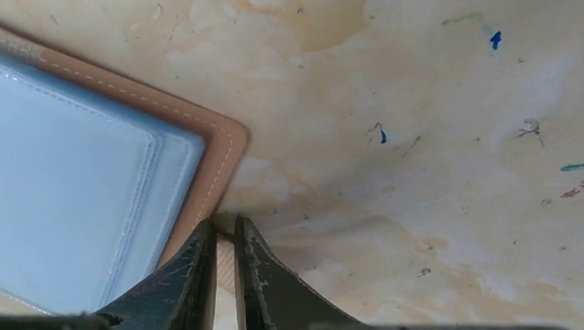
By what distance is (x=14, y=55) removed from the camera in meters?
0.117

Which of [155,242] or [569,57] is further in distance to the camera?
[155,242]

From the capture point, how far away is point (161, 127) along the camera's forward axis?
12.5cm

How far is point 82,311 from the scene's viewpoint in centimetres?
16.6

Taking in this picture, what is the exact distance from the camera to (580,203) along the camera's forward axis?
0.446 ft

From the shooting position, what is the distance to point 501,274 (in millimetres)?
154

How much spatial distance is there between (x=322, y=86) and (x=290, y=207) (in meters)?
0.041

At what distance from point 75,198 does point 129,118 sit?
35 millimetres

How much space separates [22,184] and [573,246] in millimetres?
165

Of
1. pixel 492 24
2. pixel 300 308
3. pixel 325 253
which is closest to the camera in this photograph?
pixel 300 308

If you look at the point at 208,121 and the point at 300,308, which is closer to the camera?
the point at 300,308

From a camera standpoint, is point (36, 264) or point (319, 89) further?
point (36, 264)

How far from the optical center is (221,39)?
0.113m

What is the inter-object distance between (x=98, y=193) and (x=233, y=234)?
0.146 feet

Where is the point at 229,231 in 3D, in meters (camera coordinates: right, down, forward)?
(-0.021, 0.021, 0.150)

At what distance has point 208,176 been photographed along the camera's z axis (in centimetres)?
13.7

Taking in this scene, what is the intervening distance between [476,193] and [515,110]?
26mm

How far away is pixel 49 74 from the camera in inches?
4.72

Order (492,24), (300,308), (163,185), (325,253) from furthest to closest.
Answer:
(325,253) > (163,185) > (492,24) > (300,308)

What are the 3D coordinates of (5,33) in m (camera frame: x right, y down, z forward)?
(-0.075, -0.035, 0.114)

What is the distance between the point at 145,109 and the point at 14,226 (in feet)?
0.217

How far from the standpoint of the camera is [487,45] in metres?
0.112

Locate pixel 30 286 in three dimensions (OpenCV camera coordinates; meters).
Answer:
(-0.096, 0.045, 0.162)
